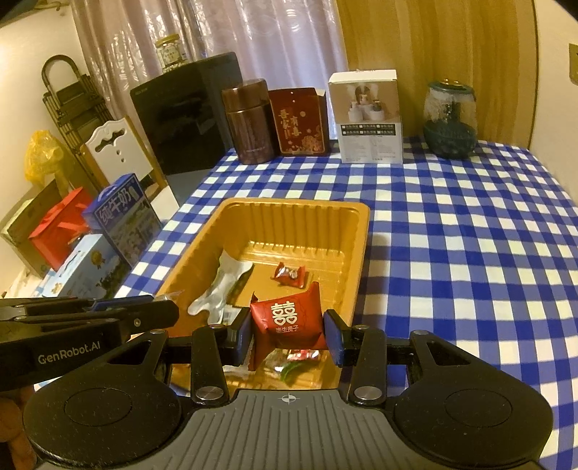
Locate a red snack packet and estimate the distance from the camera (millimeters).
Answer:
(287, 318), 135 millimeters

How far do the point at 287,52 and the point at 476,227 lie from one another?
137.6cm

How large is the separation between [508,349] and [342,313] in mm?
203

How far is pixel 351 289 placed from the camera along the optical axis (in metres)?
0.25

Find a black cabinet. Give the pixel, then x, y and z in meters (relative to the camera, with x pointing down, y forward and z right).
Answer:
(188, 119), at (-0.434, 0.779, -0.330)

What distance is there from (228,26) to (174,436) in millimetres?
1729

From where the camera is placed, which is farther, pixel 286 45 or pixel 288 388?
pixel 286 45

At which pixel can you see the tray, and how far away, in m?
[296, 213], 0.375 m

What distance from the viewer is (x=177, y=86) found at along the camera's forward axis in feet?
2.27

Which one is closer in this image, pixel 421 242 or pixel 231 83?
pixel 421 242

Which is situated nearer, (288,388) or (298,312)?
(298,312)

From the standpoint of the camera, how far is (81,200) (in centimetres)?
91.8

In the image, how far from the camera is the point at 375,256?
0.35 metres

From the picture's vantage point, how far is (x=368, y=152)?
52.2 cm

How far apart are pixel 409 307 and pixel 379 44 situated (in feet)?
1.83

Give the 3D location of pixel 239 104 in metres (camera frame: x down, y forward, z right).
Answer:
(-0.331, 0.541, -0.109)

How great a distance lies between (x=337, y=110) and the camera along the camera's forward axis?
1.573ft

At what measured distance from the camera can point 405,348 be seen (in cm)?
8.3

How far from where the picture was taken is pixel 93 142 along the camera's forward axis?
1.01 m

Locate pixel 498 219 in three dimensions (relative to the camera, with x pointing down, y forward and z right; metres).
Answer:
(-0.052, 0.346, 0.350)
